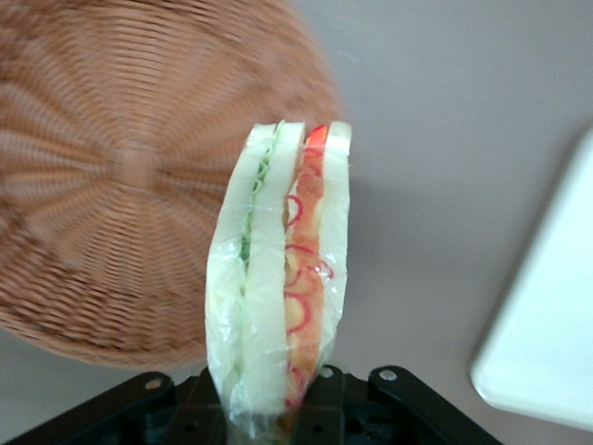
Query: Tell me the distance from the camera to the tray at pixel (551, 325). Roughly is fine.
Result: Roughly 0.32 m from the viewpoint.
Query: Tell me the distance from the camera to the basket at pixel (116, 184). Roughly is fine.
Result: Roughly 0.28 m from the viewpoint.
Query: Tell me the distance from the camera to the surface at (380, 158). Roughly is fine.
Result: Roughly 0.28 m from the viewpoint.
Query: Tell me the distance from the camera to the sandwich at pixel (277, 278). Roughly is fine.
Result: Roughly 0.12 m from the viewpoint.
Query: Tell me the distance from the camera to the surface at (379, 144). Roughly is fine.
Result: Roughly 0.28 m from the viewpoint.
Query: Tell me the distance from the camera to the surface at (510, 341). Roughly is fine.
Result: Roughly 0.32 m from the viewpoint.
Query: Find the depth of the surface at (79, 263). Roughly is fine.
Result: Estimated at 0.29 m.
